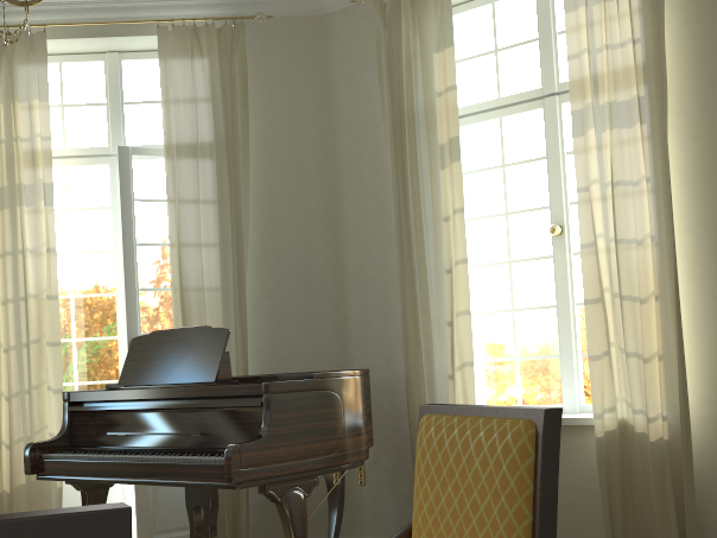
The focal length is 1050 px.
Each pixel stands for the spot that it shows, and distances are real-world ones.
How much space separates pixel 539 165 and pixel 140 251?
8.37ft

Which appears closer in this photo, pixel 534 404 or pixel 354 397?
pixel 354 397

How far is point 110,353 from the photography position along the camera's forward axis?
6.91 meters

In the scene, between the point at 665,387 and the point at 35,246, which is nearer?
the point at 665,387

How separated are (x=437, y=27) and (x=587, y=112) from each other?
1065mm

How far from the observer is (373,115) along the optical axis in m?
6.66

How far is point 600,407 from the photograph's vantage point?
17.8ft

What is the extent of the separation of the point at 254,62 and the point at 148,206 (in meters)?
1.15

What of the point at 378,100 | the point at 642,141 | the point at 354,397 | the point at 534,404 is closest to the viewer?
the point at 354,397

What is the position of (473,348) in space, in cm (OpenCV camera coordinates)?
(64, 45, 593)

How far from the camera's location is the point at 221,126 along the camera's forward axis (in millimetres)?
6635

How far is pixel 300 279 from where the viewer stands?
22.2 ft

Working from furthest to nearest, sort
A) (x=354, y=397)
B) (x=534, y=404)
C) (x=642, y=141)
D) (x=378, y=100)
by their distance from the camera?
1. (x=378, y=100)
2. (x=534, y=404)
3. (x=642, y=141)
4. (x=354, y=397)

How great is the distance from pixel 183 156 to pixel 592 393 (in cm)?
289

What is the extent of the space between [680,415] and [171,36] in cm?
381

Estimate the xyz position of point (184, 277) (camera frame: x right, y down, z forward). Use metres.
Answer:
(-1.07, 0.05, 6.43)

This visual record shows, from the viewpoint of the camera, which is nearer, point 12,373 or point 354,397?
point 354,397

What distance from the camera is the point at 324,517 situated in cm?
664

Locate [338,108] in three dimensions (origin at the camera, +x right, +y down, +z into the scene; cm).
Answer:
(-13, -103, 684)

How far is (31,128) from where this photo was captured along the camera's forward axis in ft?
21.4

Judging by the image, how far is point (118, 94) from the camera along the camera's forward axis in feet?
23.1

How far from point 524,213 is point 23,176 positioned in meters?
3.07

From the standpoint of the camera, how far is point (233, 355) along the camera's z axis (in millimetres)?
6536
